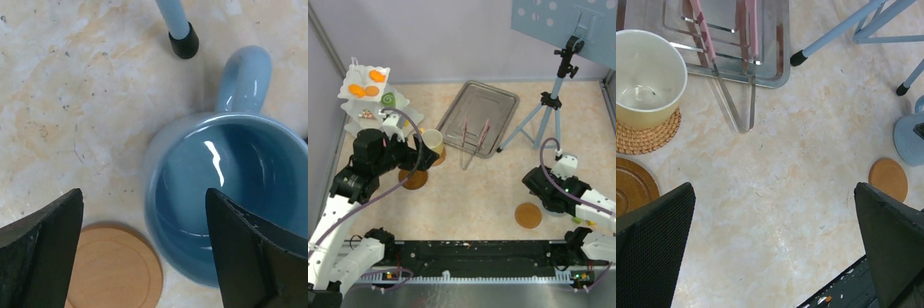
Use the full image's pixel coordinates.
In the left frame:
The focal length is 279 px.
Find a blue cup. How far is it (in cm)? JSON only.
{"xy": [235, 186], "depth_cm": 21.8}
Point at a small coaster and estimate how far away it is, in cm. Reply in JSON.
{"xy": [117, 266], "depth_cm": 22.3}
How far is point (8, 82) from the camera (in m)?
0.218
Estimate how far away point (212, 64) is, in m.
0.216
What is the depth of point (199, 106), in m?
0.219
